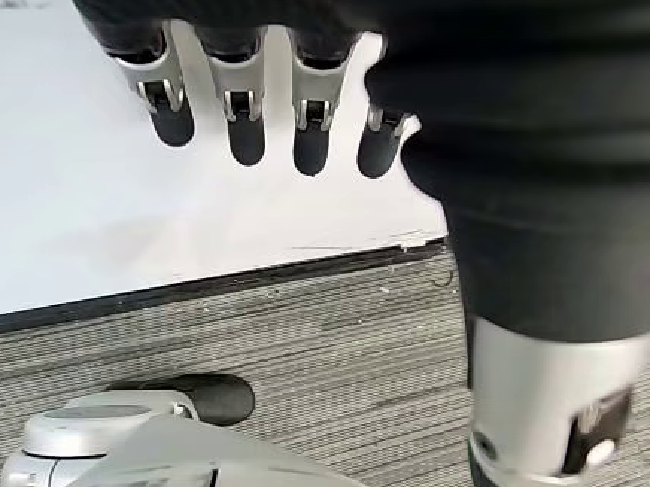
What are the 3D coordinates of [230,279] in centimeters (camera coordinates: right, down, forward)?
(-12.4, 4.7, 59.6)

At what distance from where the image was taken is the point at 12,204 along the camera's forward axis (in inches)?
9.81

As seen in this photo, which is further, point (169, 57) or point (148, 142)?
point (148, 142)

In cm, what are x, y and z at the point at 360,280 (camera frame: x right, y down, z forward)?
(4.9, 5.4, 66.9)

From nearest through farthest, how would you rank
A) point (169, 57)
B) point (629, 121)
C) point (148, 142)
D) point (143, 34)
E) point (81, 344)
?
point (629, 121)
point (143, 34)
point (169, 57)
point (148, 142)
point (81, 344)

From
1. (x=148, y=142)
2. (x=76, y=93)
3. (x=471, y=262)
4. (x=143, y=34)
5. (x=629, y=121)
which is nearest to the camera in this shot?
(x=629, y=121)

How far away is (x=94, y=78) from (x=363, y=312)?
1.675 ft

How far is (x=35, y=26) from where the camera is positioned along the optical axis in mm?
179

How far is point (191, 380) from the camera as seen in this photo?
0.554 metres

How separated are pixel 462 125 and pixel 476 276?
26mm

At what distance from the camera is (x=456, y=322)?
0.709m

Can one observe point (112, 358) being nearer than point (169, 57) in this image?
No

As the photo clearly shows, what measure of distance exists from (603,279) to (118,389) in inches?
22.11

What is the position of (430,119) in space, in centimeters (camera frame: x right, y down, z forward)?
(1.5, -1.7, 6.9)

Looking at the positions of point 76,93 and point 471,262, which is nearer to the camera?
point 471,262

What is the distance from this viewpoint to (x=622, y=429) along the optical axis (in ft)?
0.280

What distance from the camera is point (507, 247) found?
7.3 centimetres

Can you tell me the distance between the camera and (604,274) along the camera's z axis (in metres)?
0.068

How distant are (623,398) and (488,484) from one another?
0.037 meters

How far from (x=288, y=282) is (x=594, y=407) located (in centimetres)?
55.7

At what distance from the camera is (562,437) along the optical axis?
0.087 meters

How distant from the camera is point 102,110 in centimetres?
21.5
